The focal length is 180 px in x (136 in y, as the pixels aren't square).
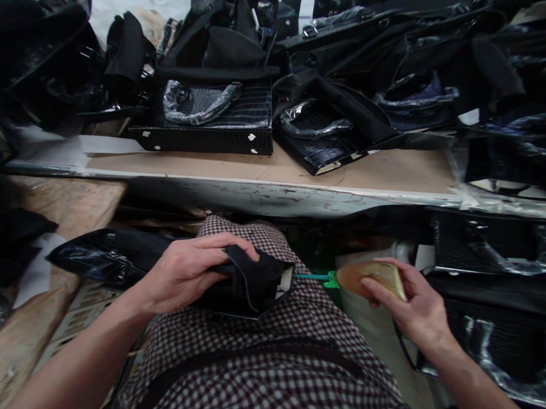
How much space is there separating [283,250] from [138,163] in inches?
16.10

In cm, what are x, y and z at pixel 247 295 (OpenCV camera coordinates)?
(-2.5, 11.6, 17.2)

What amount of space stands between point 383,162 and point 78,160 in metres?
0.61

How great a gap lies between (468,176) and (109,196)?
2.163 ft

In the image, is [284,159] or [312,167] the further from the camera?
[284,159]

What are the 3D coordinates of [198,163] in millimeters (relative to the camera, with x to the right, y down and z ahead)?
(-154, -112, 349)

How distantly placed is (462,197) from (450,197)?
0.02 m

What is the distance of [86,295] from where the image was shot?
32.5 centimetres

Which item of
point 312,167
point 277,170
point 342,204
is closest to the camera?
point 312,167

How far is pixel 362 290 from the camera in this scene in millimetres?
259

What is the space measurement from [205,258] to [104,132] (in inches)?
18.72

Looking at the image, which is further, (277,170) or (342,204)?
(342,204)

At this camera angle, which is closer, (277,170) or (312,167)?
(312,167)

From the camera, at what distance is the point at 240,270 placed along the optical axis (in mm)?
167

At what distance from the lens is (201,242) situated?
0.575ft

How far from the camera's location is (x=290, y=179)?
334 millimetres

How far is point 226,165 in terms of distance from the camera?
0.35 meters

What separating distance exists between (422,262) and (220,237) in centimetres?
44.8

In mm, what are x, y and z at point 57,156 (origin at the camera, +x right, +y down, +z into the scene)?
(-466, -138, 340)

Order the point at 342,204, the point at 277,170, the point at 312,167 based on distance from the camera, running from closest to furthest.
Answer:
the point at 312,167
the point at 277,170
the point at 342,204

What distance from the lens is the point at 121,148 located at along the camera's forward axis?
327 millimetres

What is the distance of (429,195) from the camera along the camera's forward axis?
0.33 meters

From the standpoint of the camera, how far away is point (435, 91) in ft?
1.25
